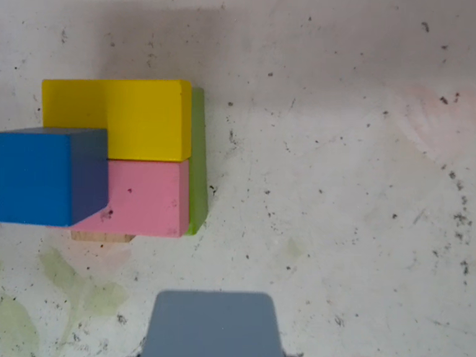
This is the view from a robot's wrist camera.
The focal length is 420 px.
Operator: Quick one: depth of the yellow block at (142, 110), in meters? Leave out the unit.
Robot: 0.16
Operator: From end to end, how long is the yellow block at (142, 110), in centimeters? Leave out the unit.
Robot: 6
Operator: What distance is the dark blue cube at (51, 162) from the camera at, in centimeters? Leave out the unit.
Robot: 14
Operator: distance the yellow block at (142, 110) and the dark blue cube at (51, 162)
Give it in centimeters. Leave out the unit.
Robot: 4
